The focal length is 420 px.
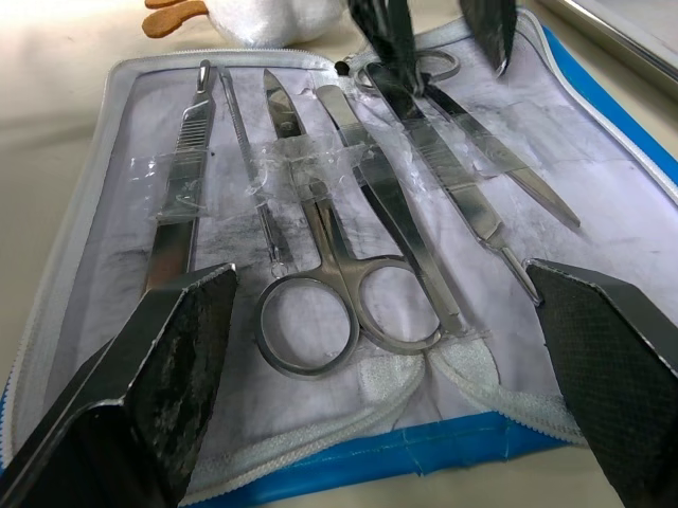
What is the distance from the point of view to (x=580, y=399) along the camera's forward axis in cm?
7.8

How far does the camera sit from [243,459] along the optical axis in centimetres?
7.6

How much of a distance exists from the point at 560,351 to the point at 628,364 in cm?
2.1

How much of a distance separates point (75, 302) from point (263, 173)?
0.199 ft

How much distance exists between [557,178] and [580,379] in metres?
0.07

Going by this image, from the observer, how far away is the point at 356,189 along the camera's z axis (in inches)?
4.84

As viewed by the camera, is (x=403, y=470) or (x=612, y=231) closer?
(x=403, y=470)

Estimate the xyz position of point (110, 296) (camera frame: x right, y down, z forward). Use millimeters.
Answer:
(-54, 11, 99)

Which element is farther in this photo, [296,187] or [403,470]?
[296,187]

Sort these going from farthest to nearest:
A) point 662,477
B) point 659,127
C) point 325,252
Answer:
point 659,127 → point 325,252 → point 662,477

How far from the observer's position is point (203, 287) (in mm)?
82

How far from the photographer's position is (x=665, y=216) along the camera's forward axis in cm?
11.1

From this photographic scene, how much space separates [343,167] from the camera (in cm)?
12.8

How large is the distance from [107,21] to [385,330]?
0.24 metres

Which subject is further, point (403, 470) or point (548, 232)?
point (548, 232)

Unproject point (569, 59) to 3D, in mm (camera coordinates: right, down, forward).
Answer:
(97, -79, 169)

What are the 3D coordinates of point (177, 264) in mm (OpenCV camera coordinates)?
(-39, 3, 102)

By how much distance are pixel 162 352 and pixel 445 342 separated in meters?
0.06

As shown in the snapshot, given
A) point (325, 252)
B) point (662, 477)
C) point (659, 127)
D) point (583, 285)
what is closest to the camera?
point (662, 477)

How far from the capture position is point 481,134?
0.14 meters

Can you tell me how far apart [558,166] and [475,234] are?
0.04 m

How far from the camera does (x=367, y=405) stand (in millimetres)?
83

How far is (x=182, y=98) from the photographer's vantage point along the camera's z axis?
0.16m
